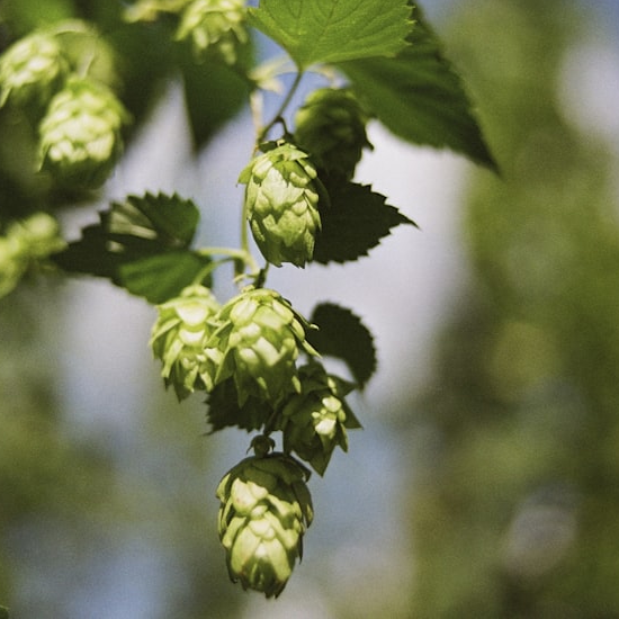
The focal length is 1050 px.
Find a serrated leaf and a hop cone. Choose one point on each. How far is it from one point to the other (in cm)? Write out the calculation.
Serrated leaf: at (337, 10), depth ≈ 29.7 cm
Hop cone: at (263, 520), depth ≈ 27.2 cm
Offset in the image plane ≈ 13.9 cm
Depth offset = 29.7 - 27.2 = 2.5 cm
Total distance = sqrt(offset in the image plane^2 + depth offset^2) = sqrt(13.9^2 + 2.5^2) = 14.1 cm
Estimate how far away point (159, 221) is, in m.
0.344
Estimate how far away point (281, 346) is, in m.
0.266
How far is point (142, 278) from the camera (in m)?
0.334
